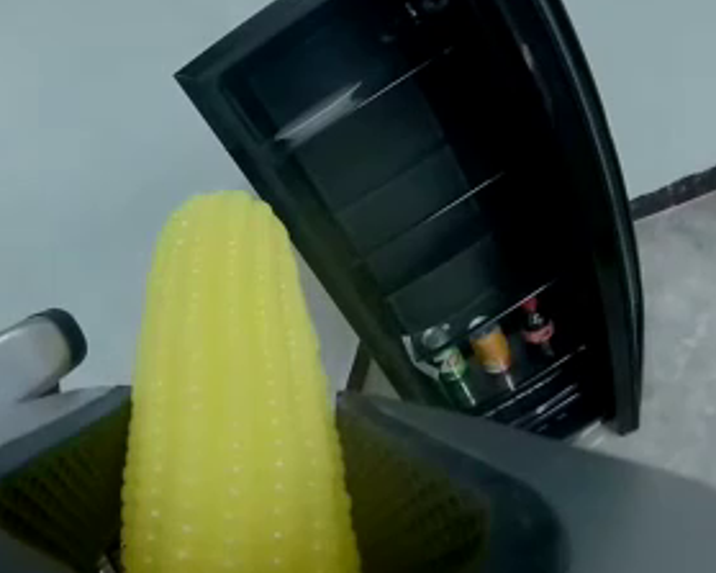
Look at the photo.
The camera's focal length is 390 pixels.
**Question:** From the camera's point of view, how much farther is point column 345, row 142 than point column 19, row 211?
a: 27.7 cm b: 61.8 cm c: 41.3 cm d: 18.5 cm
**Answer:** a: 27.7 cm

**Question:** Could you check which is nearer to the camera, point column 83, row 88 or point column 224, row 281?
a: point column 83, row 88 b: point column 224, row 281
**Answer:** b: point column 224, row 281

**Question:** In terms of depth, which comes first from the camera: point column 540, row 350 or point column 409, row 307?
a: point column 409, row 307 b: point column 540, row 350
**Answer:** b: point column 540, row 350

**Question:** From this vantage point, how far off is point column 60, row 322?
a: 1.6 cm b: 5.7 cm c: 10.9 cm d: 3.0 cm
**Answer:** c: 10.9 cm

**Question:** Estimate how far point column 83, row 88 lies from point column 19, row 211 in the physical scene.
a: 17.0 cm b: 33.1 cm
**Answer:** b: 33.1 cm

